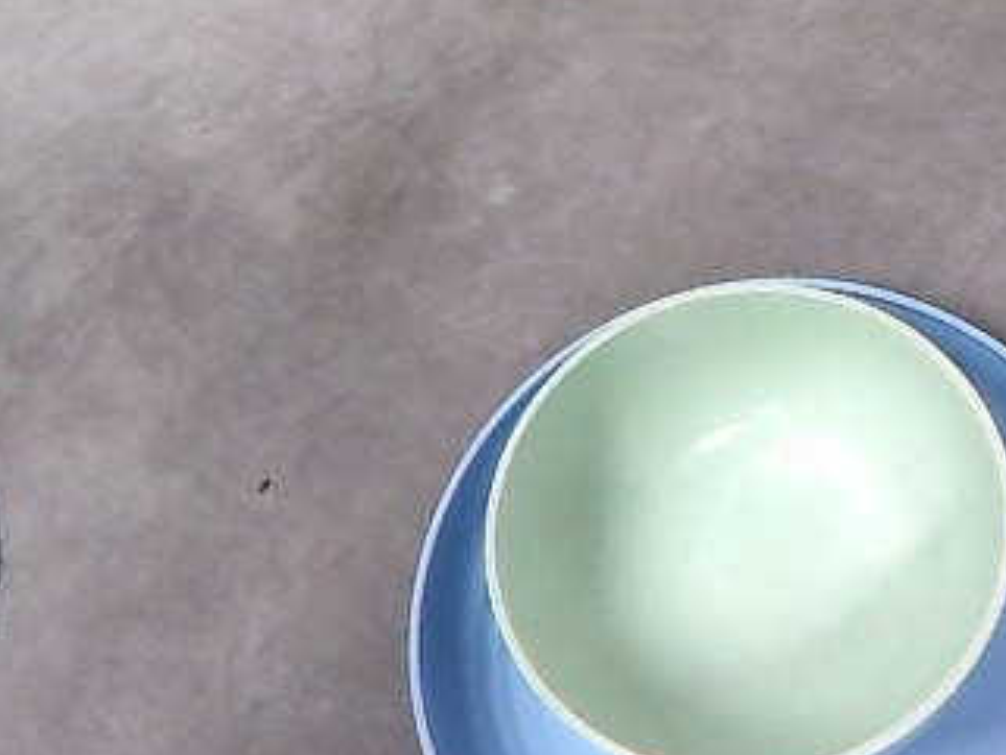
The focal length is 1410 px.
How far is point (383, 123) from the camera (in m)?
0.564
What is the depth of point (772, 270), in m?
0.466
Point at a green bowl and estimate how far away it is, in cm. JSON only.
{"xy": [756, 502], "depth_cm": 41.4}
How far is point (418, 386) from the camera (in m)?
0.483
